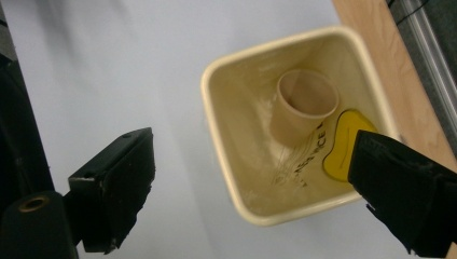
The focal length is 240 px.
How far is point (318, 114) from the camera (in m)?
0.300
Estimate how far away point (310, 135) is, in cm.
32.5
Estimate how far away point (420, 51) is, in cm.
99.3
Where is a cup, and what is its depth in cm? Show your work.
Location: (306, 100)
Edges: (270, 130), (324, 77)
Size in pixels = sqrt((324 - 270)**2 + (130 - 77)**2) = 76 px
Actual size ~ 9.8 cm
Depth = focal length * actual size / size in pixels = 240 * 9.8 / 76 = 30.9 cm
